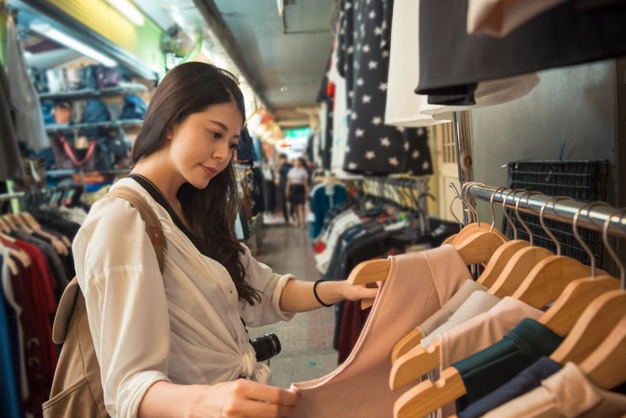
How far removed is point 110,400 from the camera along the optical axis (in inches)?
32.3

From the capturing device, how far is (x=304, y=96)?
6.72 feet

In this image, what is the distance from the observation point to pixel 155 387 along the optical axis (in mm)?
740

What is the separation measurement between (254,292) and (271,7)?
737mm

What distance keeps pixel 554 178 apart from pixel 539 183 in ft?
0.15

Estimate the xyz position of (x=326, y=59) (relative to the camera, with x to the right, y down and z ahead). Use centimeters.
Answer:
(6, -71, 231)

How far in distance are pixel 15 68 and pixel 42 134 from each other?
1.35 ft

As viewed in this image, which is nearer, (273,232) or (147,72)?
(273,232)

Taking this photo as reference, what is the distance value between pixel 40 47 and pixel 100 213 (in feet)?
18.1

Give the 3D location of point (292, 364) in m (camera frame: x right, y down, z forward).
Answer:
(-0.05, 0.41, 1.27)

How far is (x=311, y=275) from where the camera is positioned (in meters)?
1.26

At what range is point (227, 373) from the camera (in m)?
0.97

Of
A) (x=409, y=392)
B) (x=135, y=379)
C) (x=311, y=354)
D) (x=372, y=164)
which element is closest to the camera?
(x=409, y=392)

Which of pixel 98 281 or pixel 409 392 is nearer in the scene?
pixel 409 392

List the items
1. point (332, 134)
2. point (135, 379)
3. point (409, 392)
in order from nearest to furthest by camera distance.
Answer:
point (409, 392) < point (135, 379) < point (332, 134)

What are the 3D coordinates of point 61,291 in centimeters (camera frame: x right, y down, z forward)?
(-110, 36, 212)

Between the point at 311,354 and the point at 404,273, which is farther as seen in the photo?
the point at 311,354

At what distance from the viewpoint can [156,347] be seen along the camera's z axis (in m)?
0.80

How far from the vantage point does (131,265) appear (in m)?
0.82

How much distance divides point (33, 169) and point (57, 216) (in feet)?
1.64

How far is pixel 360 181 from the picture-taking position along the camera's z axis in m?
4.64

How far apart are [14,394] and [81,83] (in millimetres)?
4160

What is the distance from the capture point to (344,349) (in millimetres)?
1832
